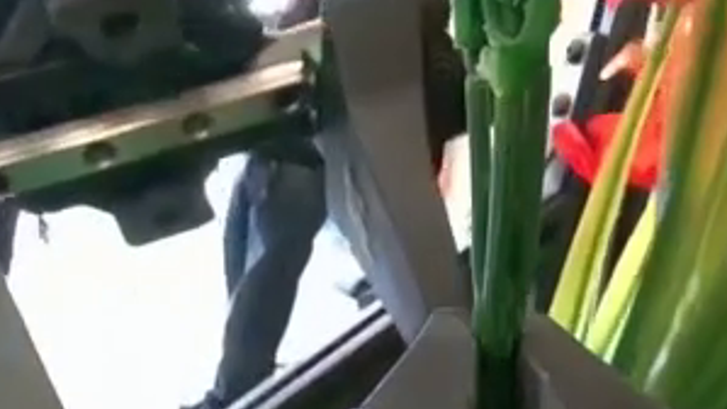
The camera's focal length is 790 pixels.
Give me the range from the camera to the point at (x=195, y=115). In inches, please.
6.7 in
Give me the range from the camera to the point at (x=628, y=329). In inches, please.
4.6 in
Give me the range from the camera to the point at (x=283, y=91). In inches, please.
6.8 in
